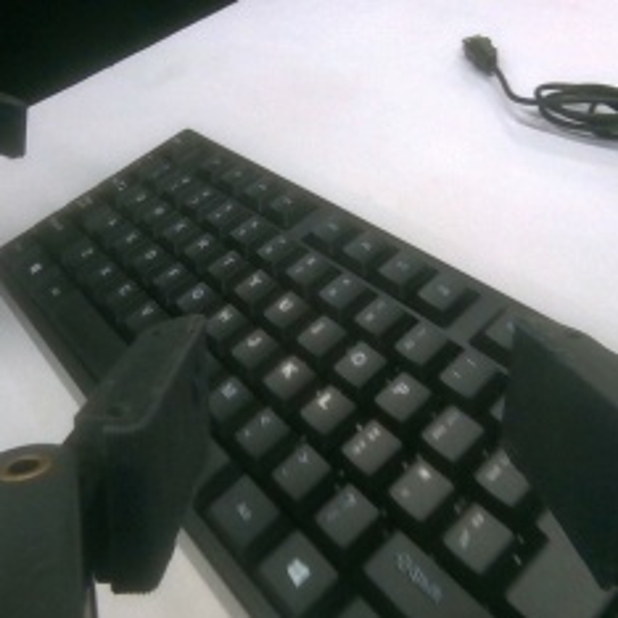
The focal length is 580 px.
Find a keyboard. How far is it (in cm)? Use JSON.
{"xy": [371, 524], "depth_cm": 15.3}
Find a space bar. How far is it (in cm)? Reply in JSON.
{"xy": [415, 587], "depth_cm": 14.1}
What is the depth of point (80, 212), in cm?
28.3
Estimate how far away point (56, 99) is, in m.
0.428
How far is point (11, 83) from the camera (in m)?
0.486
